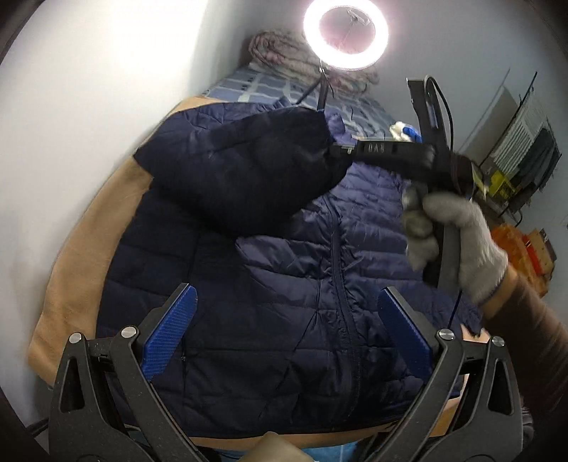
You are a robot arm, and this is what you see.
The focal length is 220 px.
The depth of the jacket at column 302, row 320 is 230 mm.
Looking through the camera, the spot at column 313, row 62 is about 922 mm away.
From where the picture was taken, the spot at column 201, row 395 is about 155 mm away.
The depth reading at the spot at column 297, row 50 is 872 mm.
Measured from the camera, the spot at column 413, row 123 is 1530 mm away.
